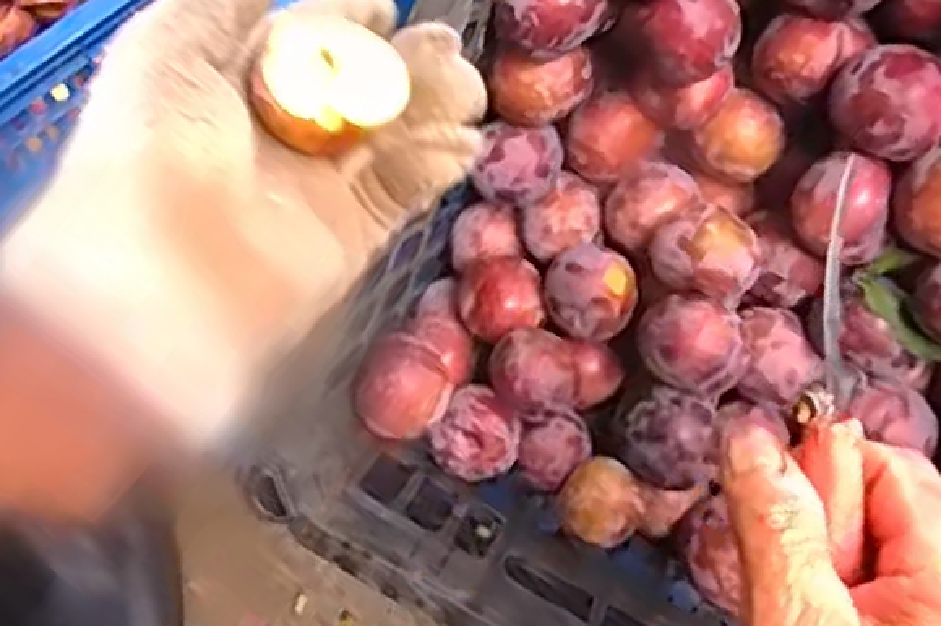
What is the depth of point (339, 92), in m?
0.32
